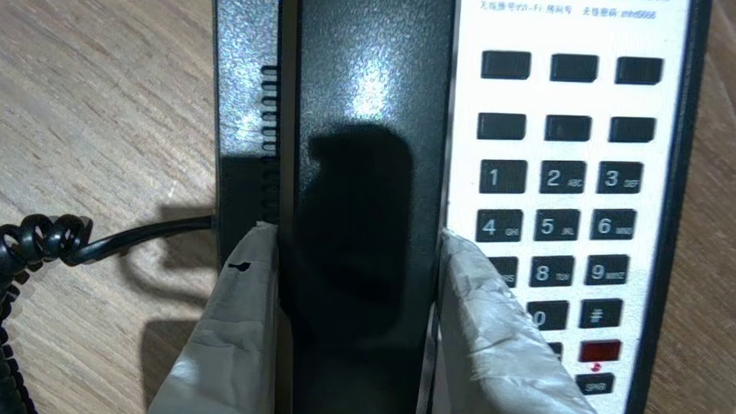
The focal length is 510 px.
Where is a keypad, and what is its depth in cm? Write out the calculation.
Pixel: (557, 217)
Opposite edges: (535, 225), (578, 225)
Apparent span = 578 - 535 = 43 px
Real span ≈ 1.5 cm
Depth = focal length × real span / apparent span = 510 × 1.5 / 43 = 17.8 cm
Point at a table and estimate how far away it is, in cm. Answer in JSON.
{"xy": [5, 115], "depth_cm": 17.7}
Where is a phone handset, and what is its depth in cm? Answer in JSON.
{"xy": [366, 178], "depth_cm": 13.2}
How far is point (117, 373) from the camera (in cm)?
19.4
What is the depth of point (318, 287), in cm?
13.9
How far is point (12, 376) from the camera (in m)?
0.18
